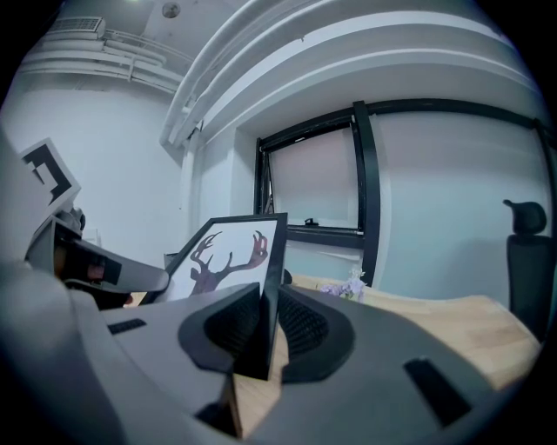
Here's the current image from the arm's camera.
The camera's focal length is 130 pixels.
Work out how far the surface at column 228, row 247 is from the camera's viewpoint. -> About 0.16 metres.
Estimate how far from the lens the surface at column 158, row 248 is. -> About 1.39 metres.
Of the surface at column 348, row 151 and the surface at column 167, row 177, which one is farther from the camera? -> The surface at column 167, row 177.
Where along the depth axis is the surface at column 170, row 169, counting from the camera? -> About 1.44 metres.
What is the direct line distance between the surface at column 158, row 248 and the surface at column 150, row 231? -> About 0.24 metres.
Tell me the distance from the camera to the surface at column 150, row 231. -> About 1.30 metres.
